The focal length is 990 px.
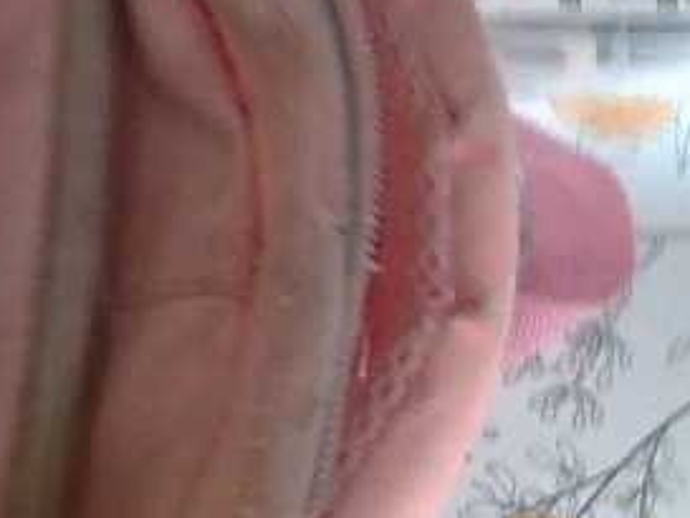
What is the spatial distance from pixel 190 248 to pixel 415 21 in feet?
0.15

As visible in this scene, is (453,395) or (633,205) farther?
(633,205)

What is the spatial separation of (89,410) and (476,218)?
0.06 m

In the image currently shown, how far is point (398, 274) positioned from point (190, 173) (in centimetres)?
3.2

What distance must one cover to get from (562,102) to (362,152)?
114 mm

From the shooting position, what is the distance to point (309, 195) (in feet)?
0.41

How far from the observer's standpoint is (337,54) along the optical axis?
130 mm

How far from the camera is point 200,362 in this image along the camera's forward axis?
133mm

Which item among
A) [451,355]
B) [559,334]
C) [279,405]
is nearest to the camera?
[279,405]

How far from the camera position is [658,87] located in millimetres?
229

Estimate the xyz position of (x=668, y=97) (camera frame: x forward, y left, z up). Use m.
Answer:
(0.238, -0.073, 0.037)

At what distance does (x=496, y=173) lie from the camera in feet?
0.47

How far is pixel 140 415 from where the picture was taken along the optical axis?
133 millimetres

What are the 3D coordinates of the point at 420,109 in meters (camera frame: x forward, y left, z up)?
(0.143, -0.010, 0.021)

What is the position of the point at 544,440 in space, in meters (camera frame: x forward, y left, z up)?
(0.216, -0.040, -0.038)

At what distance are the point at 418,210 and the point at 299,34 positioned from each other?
30 mm

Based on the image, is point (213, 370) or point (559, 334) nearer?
point (213, 370)

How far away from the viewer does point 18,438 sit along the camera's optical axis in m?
0.13

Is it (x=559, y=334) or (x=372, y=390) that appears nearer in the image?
(x=372, y=390)

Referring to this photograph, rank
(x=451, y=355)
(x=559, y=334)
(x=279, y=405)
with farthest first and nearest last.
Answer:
1. (x=559, y=334)
2. (x=451, y=355)
3. (x=279, y=405)

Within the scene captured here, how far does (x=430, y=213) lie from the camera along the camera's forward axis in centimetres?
14.1

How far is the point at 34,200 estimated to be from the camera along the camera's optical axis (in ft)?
0.43

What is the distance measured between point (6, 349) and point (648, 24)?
15.7cm
